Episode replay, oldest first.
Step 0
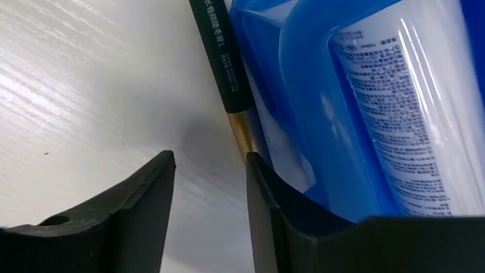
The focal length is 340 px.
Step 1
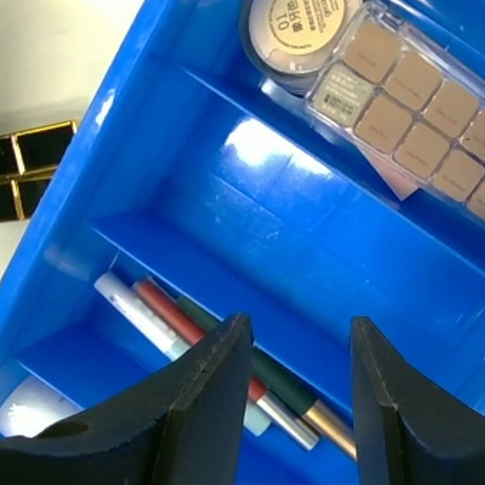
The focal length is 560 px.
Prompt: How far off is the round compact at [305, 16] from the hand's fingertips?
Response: roughly 0.153 m

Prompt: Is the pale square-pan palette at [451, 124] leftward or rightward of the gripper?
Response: right

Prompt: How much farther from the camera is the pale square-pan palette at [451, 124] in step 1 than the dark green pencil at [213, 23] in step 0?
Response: 0.102 m

